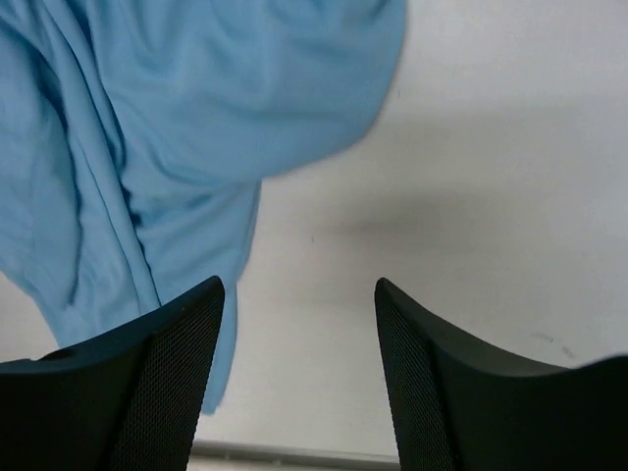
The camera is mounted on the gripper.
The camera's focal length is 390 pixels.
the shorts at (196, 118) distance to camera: 23.0cm
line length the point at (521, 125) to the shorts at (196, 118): 18.4cm
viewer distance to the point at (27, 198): 28.4cm
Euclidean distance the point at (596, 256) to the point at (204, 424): 36.4cm
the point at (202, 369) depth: 13.9cm
